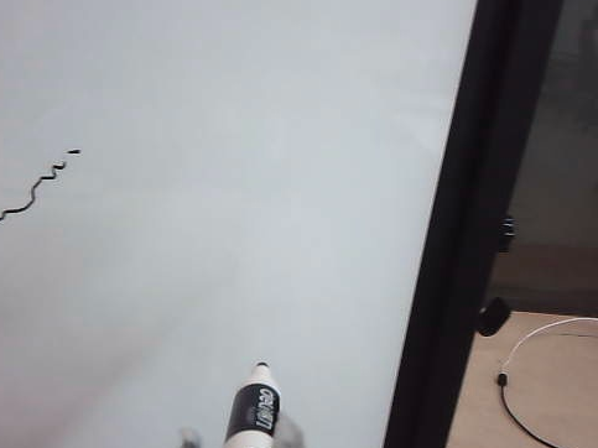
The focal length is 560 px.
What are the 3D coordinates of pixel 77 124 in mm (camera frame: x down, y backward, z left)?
(-52, -295, 116)

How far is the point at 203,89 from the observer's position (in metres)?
0.289

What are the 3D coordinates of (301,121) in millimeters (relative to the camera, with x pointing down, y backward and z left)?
(-53, -295, -1)

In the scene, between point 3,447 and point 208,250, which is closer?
point 208,250

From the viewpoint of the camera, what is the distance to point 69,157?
300mm

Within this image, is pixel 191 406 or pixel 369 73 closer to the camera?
pixel 369 73

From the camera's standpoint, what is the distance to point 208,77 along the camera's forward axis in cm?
28.7

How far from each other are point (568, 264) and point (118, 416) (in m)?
2.054

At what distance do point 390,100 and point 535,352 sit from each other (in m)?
1.812

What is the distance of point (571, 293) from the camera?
2.128 metres

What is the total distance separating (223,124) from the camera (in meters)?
0.295

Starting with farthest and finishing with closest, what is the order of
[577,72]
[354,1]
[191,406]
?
[577,72] > [191,406] > [354,1]

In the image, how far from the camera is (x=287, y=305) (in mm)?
333

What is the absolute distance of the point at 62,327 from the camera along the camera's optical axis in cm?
33.5

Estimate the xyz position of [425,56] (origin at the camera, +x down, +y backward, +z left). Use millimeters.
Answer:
(-84, -285, -63)

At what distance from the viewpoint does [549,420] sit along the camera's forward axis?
5.072ft

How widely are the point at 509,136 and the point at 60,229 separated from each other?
0.804 ft

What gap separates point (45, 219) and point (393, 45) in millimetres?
209

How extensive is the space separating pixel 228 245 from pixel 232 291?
2.9 centimetres

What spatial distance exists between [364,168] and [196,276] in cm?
11.4

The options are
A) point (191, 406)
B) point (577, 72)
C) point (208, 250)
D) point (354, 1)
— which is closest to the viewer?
point (354, 1)

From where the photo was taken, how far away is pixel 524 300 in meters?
2.137
